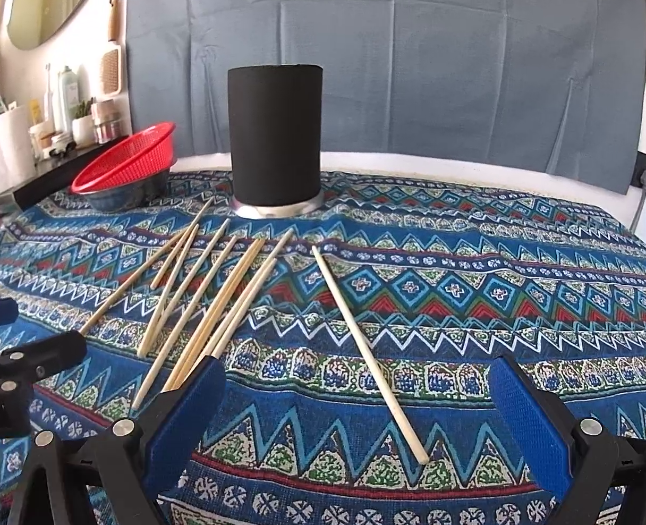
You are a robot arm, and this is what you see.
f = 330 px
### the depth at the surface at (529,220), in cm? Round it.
36

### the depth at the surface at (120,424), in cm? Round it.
6

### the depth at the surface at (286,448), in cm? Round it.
13

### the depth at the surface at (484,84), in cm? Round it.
49

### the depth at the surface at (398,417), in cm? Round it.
14

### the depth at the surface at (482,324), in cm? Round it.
20

